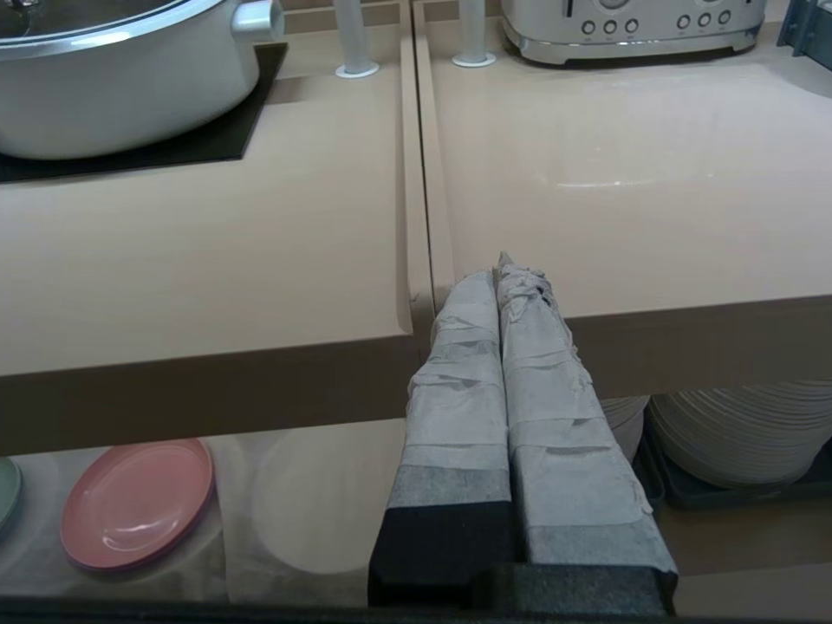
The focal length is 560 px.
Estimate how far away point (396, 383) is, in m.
0.37
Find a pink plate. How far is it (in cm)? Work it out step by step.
Position in the image: (138, 499)
Edges: (62, 513), (207, 498)
Size in the image = √((207 − 62)² + (513 − 498)²) = 146 px
Physical size ≈ 18.7 cm
Distance = focal length × physical size / size in the image = 560 × 18.7 / 146 = 71.7 cm
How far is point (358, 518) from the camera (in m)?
0.68
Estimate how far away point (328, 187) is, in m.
0.48
